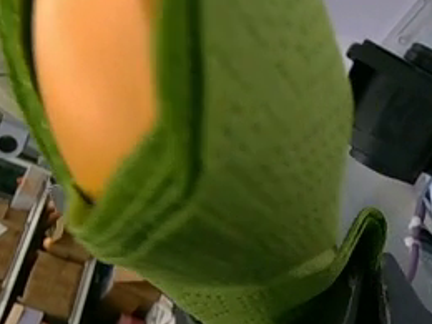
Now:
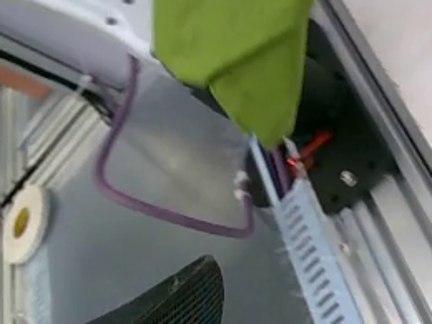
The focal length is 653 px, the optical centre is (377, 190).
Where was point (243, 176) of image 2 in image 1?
[416, 223]
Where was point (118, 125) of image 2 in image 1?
hidden
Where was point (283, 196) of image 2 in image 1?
out of view
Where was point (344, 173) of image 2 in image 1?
out of view
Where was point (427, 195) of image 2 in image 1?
out of view
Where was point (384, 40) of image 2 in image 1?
out of view
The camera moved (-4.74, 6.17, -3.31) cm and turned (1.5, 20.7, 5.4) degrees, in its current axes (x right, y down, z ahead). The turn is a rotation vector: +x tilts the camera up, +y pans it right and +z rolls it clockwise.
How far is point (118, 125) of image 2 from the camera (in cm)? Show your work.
Match in image 1: hidden, so can't triangulate
Estimated depth ~ 76.6 cm
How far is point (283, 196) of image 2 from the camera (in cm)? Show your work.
Match in image 1: out of view, so can't triangulate
Estimated depth ~ 54.7 cm
